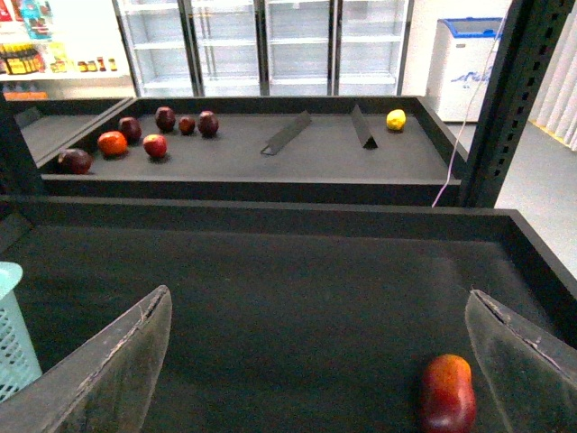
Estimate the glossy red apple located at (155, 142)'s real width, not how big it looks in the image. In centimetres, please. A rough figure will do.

7 centimetres

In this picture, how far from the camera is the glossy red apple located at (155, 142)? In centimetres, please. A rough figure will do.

112 centimetres

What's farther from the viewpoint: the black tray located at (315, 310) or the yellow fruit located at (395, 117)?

the yellow fruit

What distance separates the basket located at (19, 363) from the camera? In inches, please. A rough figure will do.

17 inches

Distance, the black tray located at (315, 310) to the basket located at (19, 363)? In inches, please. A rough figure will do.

17 inches

